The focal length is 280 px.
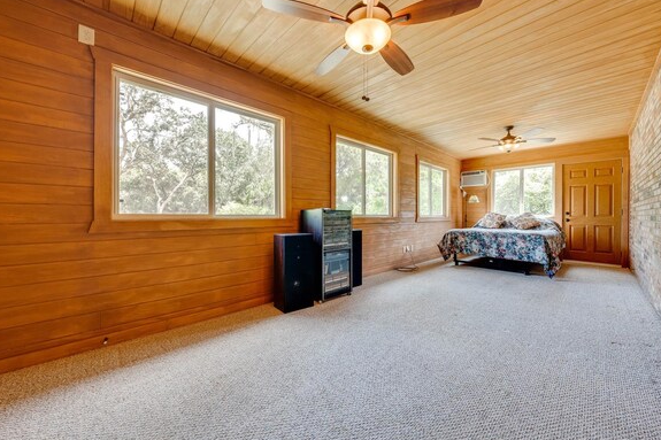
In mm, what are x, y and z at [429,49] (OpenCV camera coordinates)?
(942, -1616, 2599)

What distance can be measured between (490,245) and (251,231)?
409 cm

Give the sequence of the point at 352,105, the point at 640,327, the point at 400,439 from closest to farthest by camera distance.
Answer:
the point at 400,439 → the point at 640,327 → the point at 352,105

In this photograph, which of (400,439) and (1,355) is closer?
(400,439)

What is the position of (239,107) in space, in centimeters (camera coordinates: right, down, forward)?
(-98, -123, 305)

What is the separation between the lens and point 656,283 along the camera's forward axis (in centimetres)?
275

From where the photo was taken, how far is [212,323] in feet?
8.89

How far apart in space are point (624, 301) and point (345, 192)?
11.9ft

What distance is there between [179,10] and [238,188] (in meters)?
1.58

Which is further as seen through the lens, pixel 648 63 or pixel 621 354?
pixel 648 63

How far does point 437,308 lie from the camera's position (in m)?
3.02

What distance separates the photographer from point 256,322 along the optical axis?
8.91 ft

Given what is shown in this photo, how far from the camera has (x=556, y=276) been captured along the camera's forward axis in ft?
14.5

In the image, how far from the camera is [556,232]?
4.81 m

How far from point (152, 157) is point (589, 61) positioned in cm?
431

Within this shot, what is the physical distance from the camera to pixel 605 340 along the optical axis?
2.17 meters

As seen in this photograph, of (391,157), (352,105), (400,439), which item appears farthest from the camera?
(391,157)

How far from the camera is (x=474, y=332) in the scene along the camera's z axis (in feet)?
7.84

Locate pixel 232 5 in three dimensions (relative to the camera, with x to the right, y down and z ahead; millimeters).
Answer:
(-742, -1642, 2126)

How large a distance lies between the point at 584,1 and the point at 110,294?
4233 mm

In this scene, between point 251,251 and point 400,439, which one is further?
point 251,251

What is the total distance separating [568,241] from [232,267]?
6748mm

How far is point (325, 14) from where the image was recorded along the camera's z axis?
1782 mm
